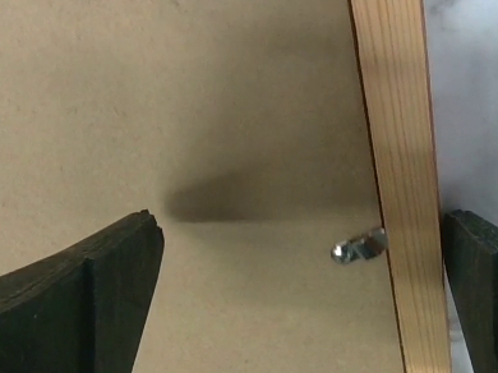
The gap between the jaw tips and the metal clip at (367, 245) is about 2 cm.
